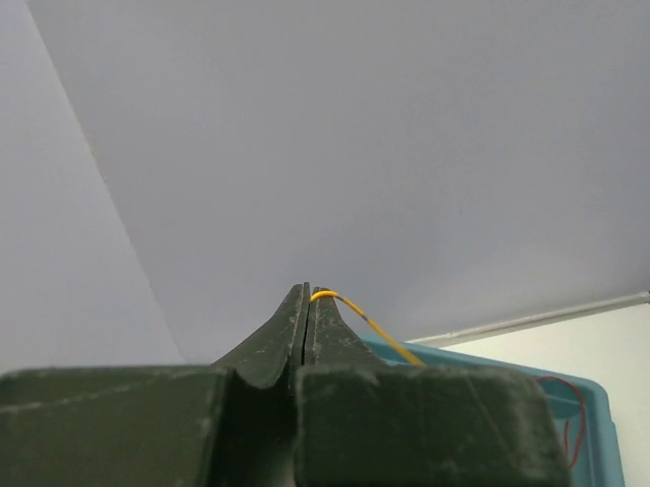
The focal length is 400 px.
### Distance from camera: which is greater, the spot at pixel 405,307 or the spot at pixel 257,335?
The spot at pixel 405,307.

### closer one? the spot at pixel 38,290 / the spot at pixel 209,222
The spot at pixel 38,290.

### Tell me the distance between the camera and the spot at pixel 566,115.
74.0cm.

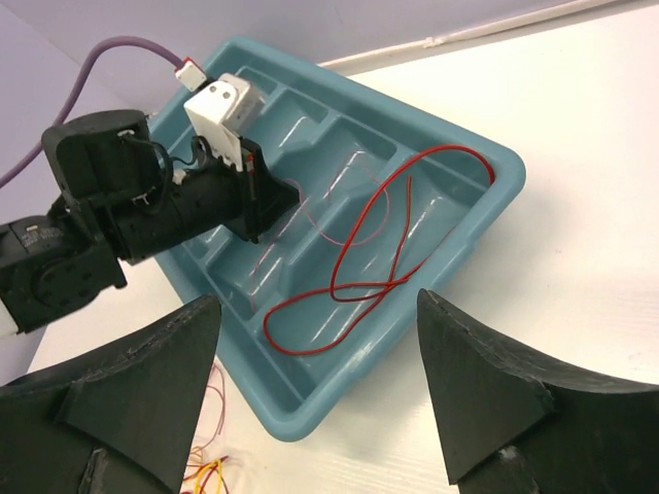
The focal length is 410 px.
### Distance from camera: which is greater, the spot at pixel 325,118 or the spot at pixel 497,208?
The spot at pixel 325,118.

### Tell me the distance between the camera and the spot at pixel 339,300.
42.0cm.

